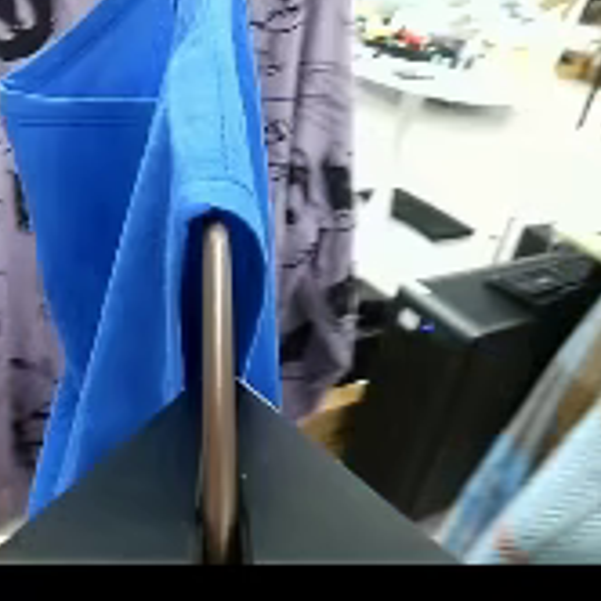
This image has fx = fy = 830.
How far away does the point at (400, 313) sit from the point where this was shot (m)?
Approximately 2.1 m

How far away does the point at (400, 34) sit from the point where this was shot (m)?
Approximately 5.1 m

How far away does the point at (381, 389) sit from the point where this was shot (m)?
Approximately 2.2 m

